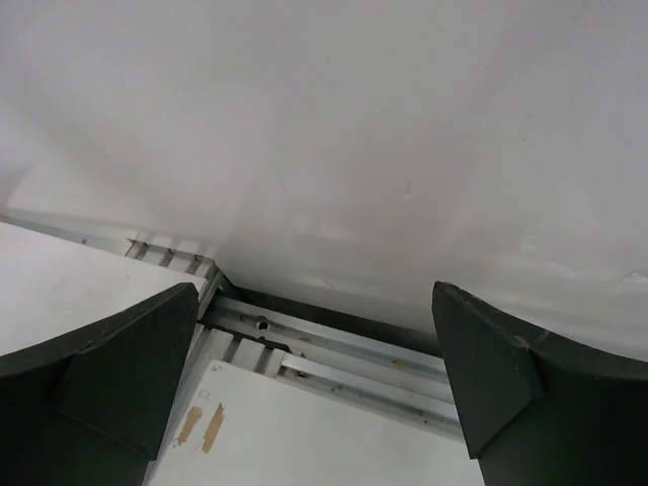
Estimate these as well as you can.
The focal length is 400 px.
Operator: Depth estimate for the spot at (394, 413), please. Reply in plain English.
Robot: Looks like 10.6 in.
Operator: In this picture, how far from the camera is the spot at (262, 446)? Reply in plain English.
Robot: The spot at (262, 446) sits about 10.3 in away.
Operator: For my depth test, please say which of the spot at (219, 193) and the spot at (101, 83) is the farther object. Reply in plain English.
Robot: I think the spot at (219, 193).
